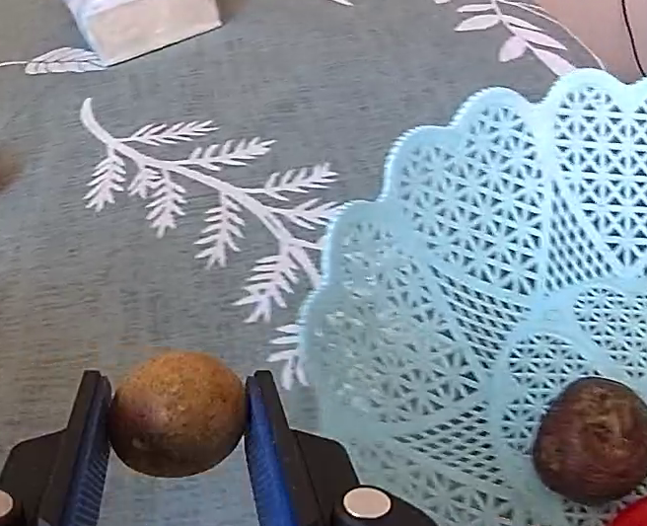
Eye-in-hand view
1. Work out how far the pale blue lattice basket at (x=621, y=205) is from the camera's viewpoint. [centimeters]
22.4 centimetres
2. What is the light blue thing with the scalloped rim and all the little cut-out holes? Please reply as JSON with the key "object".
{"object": "basket"}
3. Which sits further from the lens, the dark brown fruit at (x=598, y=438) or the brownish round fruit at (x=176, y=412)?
the dark brown fruit
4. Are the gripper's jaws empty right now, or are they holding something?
The jaws are holding a round brown item between them.
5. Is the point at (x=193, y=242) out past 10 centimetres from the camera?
yes
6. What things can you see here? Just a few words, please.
Gripper jaws, two round brown items, blue basket, leaf-patterned cloth, whitish block, bit of something red
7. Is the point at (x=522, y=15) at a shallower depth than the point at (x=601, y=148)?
no
